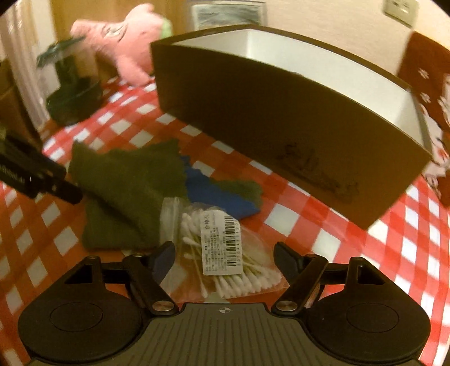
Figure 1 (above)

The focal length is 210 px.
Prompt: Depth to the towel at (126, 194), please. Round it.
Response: Around 18 centimetres

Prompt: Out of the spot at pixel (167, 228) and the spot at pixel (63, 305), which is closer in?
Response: The spot at pixel (63, 305)

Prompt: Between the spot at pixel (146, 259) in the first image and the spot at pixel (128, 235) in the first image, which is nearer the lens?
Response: The spot at pixel (146, 259) in the first image

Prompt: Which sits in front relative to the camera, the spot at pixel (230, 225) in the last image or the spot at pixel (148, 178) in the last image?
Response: The spot at pixel (230, 225) in the last image

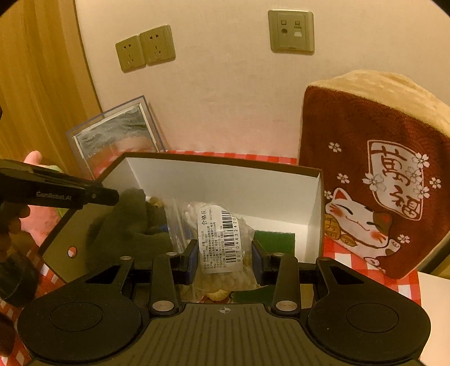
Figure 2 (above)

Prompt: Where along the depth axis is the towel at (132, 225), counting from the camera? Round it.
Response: Around 28 centimetres

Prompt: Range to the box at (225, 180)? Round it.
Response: Around 32 centimetres

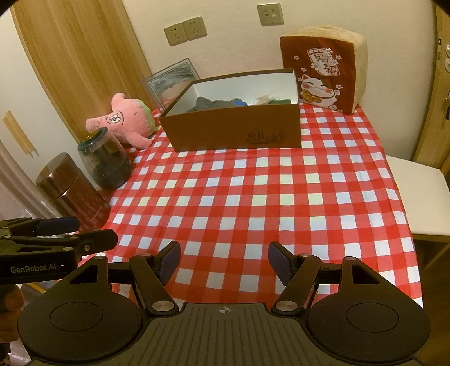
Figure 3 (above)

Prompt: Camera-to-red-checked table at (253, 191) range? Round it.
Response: Around 42 centimetres

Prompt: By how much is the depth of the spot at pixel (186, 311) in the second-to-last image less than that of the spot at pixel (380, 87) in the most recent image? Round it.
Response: 56 centimetres

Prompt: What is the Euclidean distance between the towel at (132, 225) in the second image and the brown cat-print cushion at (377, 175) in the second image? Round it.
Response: Around 32 centimetres

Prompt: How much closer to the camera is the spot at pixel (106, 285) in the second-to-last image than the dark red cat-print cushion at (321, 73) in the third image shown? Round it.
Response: 41 centimetres

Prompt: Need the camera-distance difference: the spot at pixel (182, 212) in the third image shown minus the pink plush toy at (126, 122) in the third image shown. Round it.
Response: Around -15 centimetres

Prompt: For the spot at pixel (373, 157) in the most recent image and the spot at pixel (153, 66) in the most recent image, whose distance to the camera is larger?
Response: The spot at pixel (153, 66) in the most recent image

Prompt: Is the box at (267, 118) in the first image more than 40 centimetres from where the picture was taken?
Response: No

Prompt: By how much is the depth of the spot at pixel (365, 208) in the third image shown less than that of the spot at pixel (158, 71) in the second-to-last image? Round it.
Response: 11 centimetres

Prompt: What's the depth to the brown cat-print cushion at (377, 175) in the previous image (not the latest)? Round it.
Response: Around 19 centimetres

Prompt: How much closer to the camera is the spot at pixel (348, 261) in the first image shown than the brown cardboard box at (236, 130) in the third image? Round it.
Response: 30 centimetres

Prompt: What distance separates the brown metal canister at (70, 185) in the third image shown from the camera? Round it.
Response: Around 37 centimetres

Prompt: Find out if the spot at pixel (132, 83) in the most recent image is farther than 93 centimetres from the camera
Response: No

